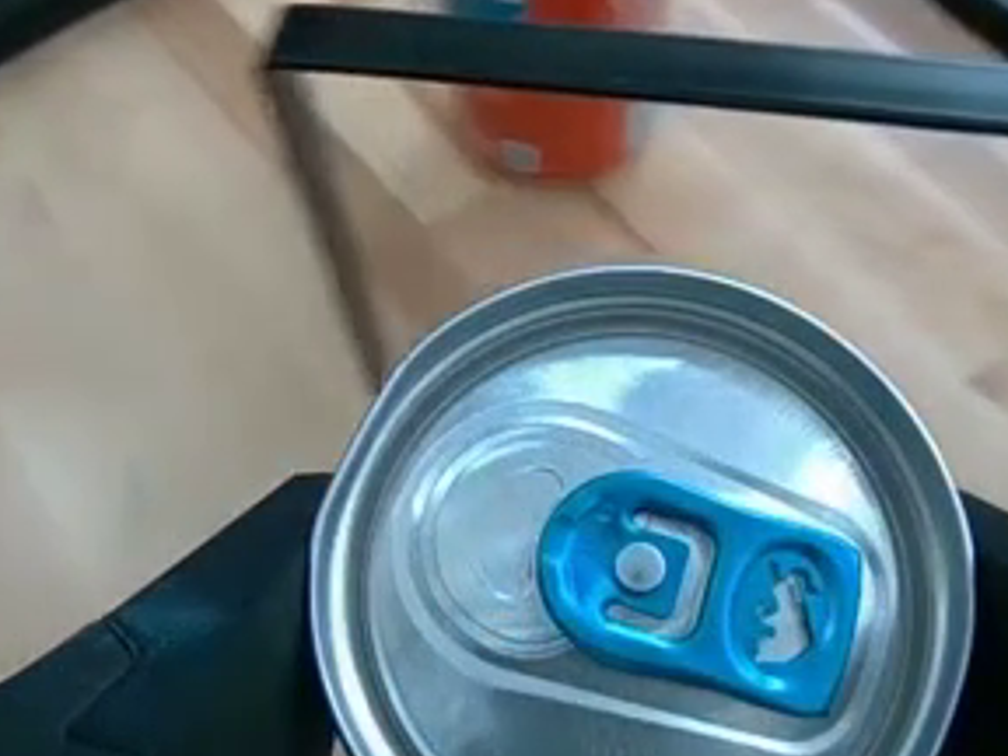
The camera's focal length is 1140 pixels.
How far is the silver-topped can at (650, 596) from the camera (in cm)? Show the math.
Physical span ≈ 5.0 cm
Edge pixels: (313, 596), (971, 596)
Span in the image = 971 - 313 = 658 px
Depth = focal length · physical span / span in the image = 1140 · 5.0 / 658 = 8.7 cm
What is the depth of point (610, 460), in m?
0.093
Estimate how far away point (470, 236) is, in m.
0.348
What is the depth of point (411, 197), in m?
0.356
